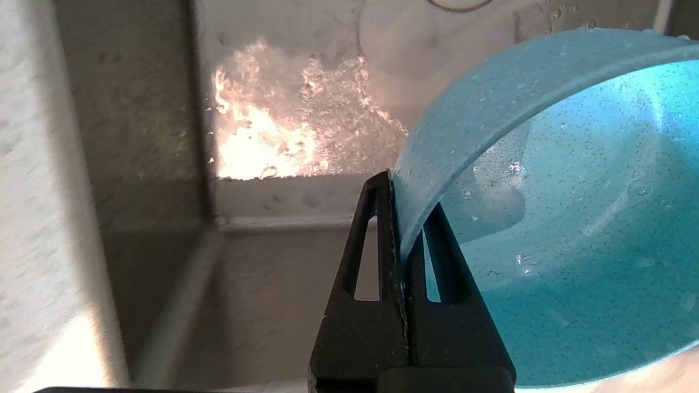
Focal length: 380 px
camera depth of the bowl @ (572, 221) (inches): 6.6
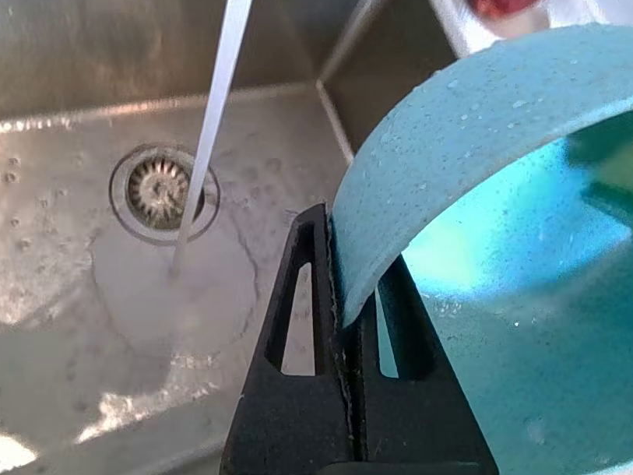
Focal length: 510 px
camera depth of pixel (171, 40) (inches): 19.4
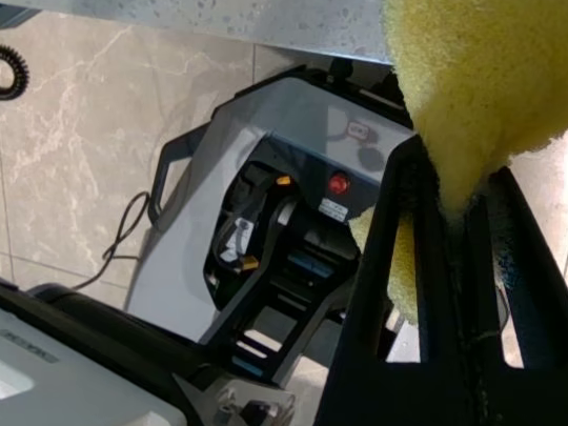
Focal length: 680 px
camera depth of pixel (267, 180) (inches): 41.4
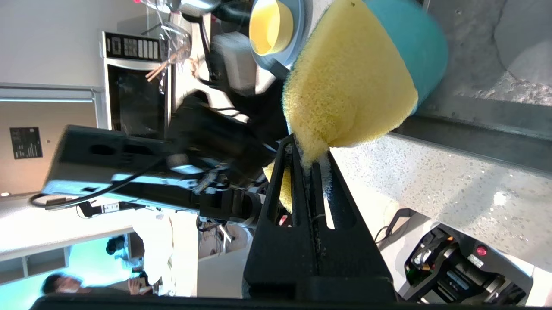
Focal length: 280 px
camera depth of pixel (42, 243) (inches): 110.3
